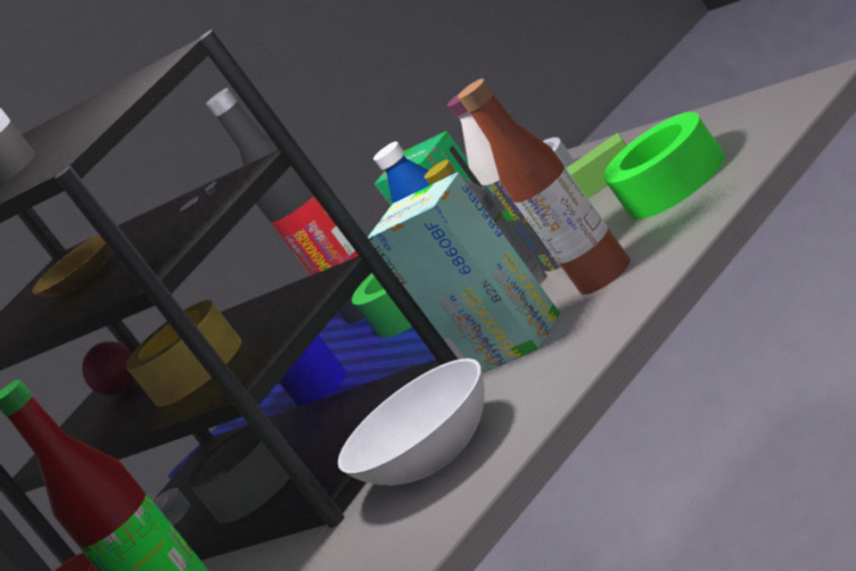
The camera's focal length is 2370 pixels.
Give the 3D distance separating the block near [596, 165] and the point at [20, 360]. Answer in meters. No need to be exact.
Around 0.7 meters, point to point.

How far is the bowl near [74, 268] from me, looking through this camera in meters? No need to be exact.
That's 2.4 meters.

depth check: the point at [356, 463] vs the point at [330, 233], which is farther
The point at [330, 233] sits farther back.

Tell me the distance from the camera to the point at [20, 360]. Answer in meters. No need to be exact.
I'd say 2.3 meters.

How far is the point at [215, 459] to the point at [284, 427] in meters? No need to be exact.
It comes to 0.1 meters.

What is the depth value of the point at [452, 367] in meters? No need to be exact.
2.2 meters.

